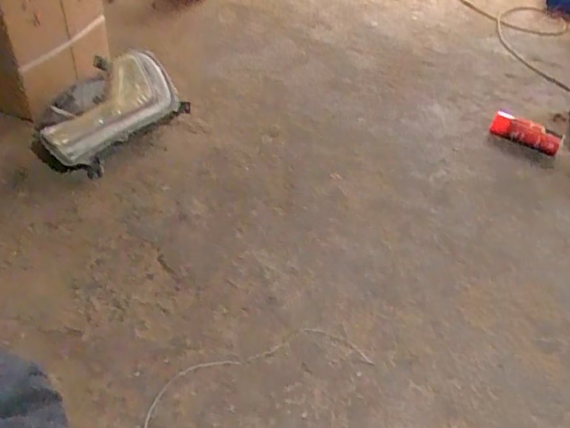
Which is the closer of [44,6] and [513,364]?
[513,364]

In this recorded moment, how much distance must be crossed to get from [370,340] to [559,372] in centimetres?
38.9

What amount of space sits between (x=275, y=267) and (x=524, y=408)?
55.8 cm

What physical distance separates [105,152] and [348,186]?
23.47 inches

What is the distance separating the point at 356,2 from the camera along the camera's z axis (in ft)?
6.11

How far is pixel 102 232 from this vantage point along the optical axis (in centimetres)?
114.3

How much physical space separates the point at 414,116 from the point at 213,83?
2.026 ft

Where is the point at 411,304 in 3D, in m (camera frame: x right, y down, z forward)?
(0.267, 0.191, 1.096)

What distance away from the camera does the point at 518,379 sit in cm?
102.5

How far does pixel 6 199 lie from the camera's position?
1.19 metres

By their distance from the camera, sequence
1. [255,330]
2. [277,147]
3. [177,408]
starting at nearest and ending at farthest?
[177,408] → [255,330] → [277,147]

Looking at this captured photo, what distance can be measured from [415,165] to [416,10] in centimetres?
95.6

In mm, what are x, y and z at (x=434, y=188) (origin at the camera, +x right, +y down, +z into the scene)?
(402, -69, 1392)

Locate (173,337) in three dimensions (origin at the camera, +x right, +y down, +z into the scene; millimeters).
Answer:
(-213, 235, 989)

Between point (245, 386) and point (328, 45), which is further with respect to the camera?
point (328, 45)

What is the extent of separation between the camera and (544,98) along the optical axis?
178.2cm

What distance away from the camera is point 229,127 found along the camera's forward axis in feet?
4.62

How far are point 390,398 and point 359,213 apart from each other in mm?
479

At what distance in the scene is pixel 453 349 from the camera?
1.05 m

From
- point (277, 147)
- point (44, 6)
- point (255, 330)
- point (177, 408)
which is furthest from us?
point (277, 147)

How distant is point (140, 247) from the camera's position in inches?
44.29

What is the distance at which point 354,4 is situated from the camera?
1.84 m
